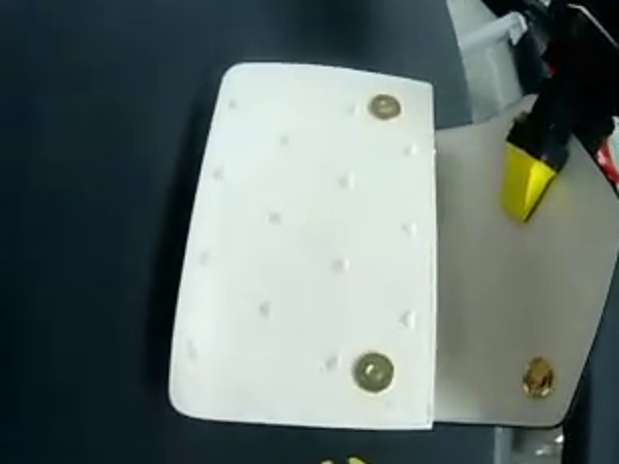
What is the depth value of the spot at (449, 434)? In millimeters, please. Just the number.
369
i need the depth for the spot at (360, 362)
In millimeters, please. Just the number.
183
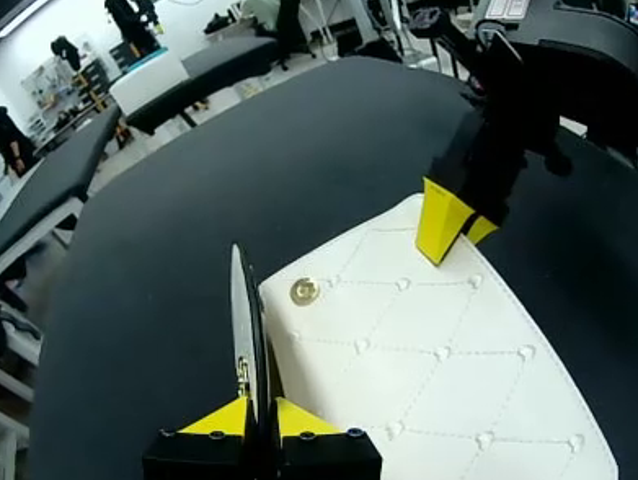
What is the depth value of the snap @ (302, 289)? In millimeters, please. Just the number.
202
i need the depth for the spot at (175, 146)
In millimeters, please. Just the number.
656
